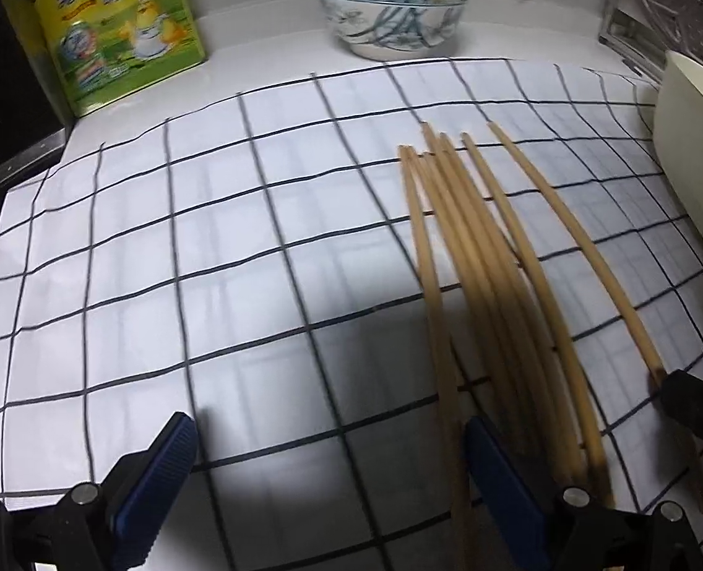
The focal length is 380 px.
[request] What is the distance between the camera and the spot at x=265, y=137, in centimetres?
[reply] 19.4 centimetres
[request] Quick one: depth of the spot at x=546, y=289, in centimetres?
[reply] 14.5 centimetres
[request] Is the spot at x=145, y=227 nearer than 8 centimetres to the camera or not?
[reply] no
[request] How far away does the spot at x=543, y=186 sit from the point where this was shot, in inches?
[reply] 7.2 inches
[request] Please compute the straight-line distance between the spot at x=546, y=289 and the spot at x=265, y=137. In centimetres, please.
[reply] 16.1 centimetres
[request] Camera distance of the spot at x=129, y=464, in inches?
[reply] 2.9 inches
